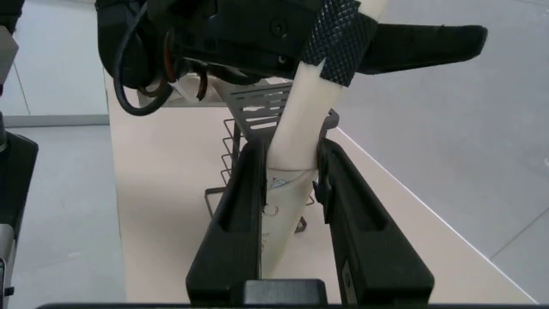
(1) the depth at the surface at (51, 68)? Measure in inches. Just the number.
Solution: 57.9
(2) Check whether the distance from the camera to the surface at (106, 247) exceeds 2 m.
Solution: No
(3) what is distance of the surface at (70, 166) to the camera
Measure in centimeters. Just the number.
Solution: 151.6
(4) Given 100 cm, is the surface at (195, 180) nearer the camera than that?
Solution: Yes
